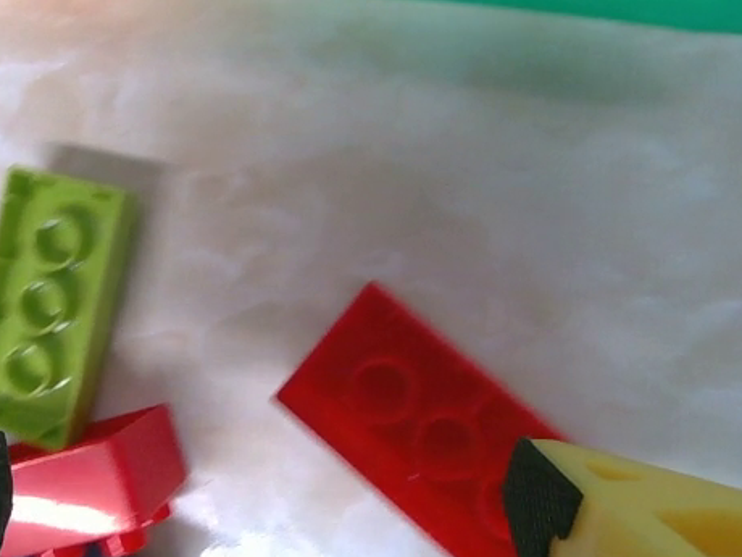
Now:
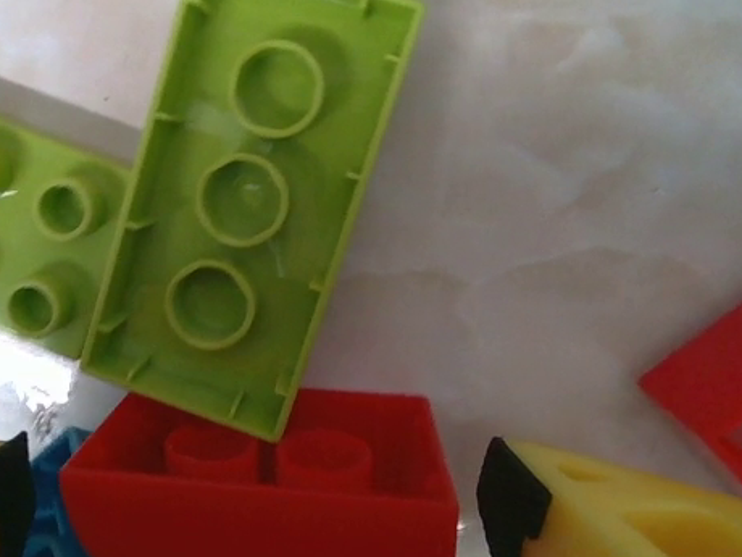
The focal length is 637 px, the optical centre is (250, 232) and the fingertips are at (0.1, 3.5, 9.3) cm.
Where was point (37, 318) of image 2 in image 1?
out of view
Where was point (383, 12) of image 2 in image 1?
[104, 195]
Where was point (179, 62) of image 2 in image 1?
[3, 231]
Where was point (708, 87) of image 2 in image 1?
[302, 199]
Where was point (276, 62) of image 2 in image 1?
[56, 226]
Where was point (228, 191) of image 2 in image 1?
[32, 302]
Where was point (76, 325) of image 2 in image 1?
out of view
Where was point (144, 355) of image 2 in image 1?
out of view
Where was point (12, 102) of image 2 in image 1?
out of view
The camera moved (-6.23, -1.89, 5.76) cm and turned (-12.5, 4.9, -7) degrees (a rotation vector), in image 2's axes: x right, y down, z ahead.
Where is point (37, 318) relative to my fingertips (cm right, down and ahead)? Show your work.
In image 1: out of view, so can't triangulate
Estimated depth ≈ 9.9 cm
Right of the camera = (x - centre x) * depth / focal length = (37 - 250) * 9.9 / 637 = -3.3 cm
Down from the camera = (y - centre y) * depth / focal length = (318 - 232) * 9.9 / 637 = 1.3 cm
From the fingertips = (right, down, depth) - fingertips = (-3.3, 1.3, 9.9) - (0.1, 3.5, 9.3) = (-3.4, -2.2, 0.6) cm
Between the fingers? maybe
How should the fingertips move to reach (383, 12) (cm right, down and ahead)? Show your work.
In image 1: (104, 195)
Lens distortion: small
Corrected for the turn = (104, 195) rotated by (12.5, -4.9, 7) degrees = (53, 26)
Disparity in x = 53 - 383 = -330 px
Pixels from centre = 53 - 250 = -197 px
Depth = (focal length * move right - pixels from centre * move ahead) / disparity = (637 * (-6.23) - (-197) * 5.76) / (-330) = (-3968.51 - (-1134.72)) / (-330) = -2833.79 / (-330) = 8.6 cm
Right of the camera = (x - centre x) * depth / focal length = (383 - 250) * 8.6 / 637 = 1.8 cm
Down from the camera = (y - centre y) * depth / focal length = (12 - 232) * 8.6 / 637 = -3.0 cm
From the fingertips = (right, down, depth) - fingertips = (1.8, -3.0, 8.6) - (0.1, 3.5, 9.3) = (1.7, -6.5, -0.7) cm
Between the fingers? no
